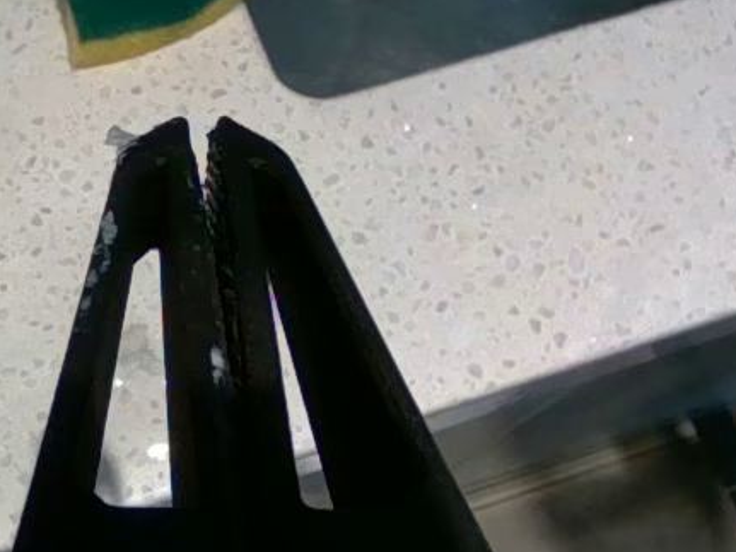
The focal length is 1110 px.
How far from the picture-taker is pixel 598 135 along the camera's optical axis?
13.88 inches

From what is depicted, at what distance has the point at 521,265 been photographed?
1.099 feet

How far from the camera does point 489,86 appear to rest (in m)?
0.353

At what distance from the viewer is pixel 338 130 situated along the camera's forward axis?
13.34 inches

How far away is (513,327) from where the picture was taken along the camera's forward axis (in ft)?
1.078

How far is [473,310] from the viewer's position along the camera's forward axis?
329 mm

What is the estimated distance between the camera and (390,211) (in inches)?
13.12

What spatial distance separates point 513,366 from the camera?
1.066ft

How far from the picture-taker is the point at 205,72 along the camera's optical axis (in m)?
0.335

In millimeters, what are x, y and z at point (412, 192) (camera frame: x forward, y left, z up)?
(337, -11, 25)

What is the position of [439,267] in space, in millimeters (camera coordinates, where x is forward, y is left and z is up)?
(331, -19, 3)
